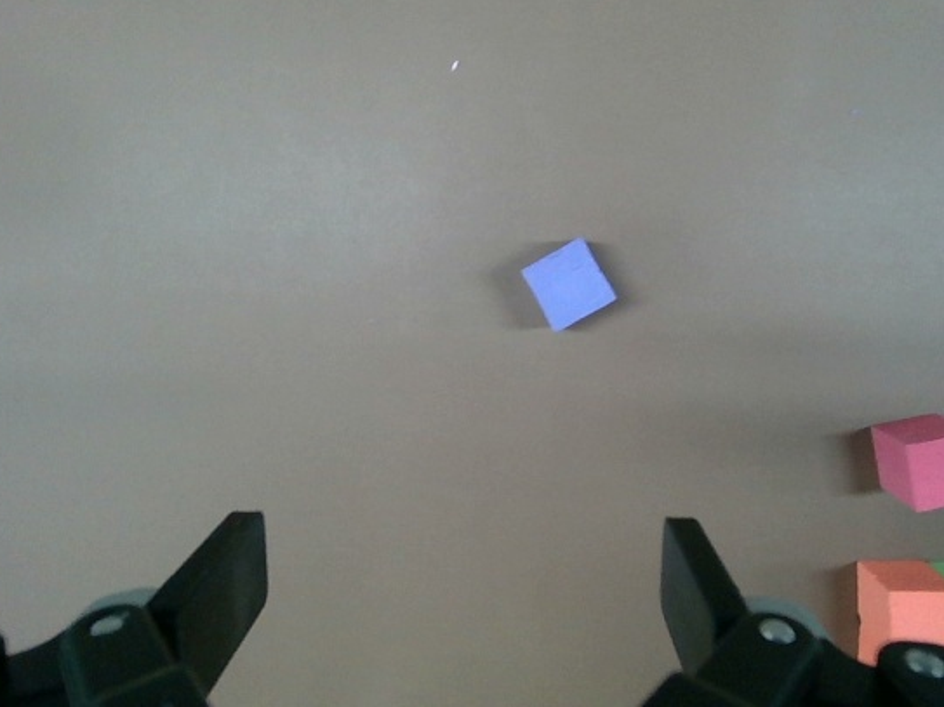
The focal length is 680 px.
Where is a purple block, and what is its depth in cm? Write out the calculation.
Pixel: (569, 285)
Opposite edges: (537, 302), (598, 268)
Apparent size = sqrt((598 - 537)**2 + (302 - 268)**2) = 70 px
Physical size ~ 5.8 cm
Depth = focal length * physical size / apparent size = 680 * 5.8 / 70 = 56.3 cm
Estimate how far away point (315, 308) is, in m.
0.639
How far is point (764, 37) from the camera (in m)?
0.601
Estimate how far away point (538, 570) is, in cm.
64.2
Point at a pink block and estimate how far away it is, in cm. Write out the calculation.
Pixel: (929, 455)
Opposite edges: (922, 415), (937, 508)
Apparent size = sqrt((937 - 922)**2 + (508 - 415)**2) = 94 px
Physical size ~ 8.2 cm
Depth = focal length * physical size / apparent size = 680 * 8.2 / 94 = 59.3 cm
